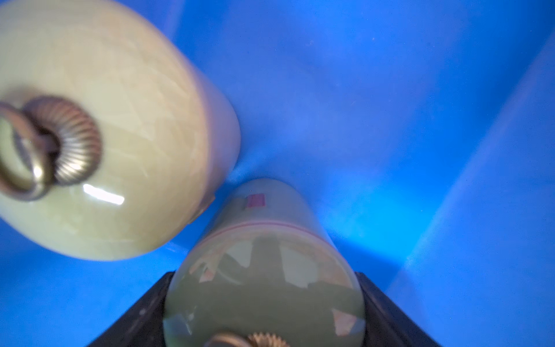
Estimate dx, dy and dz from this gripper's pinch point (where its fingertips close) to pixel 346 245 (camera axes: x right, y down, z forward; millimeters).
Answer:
(65, 6, 69)

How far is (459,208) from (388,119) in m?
0.085

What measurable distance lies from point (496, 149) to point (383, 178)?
0.079 m

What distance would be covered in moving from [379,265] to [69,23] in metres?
0.220

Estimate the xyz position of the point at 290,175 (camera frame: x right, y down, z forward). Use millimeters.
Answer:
(17, 2, 154)

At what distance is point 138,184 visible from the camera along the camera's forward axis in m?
0.062

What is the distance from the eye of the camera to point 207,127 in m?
0.070

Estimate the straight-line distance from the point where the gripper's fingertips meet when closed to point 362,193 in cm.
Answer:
10.3

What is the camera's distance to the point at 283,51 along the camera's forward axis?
138 mm

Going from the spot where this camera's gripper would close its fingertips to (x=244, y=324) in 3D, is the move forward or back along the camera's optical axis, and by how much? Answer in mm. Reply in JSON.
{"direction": "back", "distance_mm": 36}

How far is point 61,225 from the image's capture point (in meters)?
0.064

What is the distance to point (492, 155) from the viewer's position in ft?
0.468

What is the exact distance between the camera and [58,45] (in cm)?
5.4

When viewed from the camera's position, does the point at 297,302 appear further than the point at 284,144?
No

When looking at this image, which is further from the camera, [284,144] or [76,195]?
[284,144]

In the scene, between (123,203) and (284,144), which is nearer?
(123,203)

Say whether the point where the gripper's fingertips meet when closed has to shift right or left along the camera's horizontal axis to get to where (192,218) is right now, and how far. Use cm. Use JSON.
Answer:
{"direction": "left", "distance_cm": 3.2}

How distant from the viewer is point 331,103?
144mm

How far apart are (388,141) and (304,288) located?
13.2 centimetres

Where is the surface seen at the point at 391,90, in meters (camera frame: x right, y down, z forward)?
(0.091, -0.057, 0.143)

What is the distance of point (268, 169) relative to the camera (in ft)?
0.501

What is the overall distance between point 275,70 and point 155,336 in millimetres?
151

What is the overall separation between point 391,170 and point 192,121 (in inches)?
5.96

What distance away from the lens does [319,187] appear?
0.156m

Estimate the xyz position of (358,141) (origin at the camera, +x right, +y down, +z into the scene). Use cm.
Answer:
(6.9, -2.3, 14.9)
